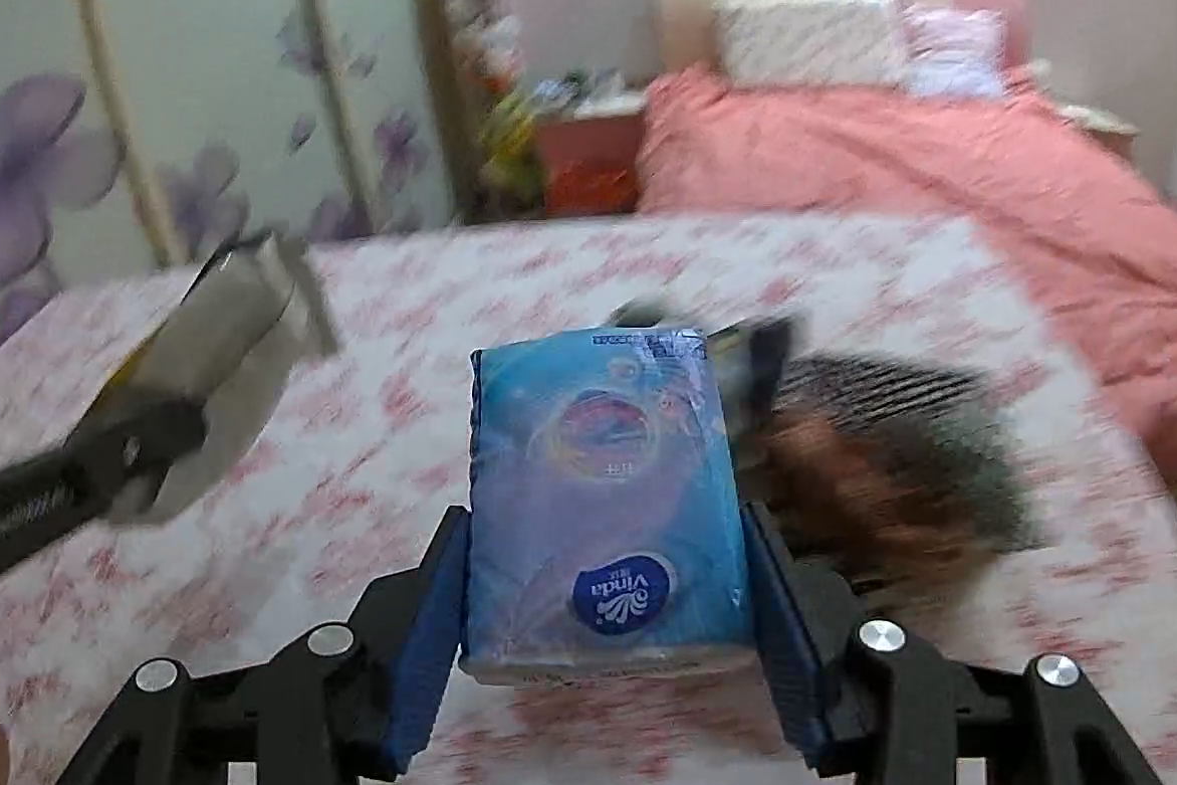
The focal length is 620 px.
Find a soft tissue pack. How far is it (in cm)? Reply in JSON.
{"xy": [608, 538], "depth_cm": 10.6}
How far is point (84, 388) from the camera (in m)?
0.425
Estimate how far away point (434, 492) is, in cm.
29.4
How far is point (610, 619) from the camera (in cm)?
9.8
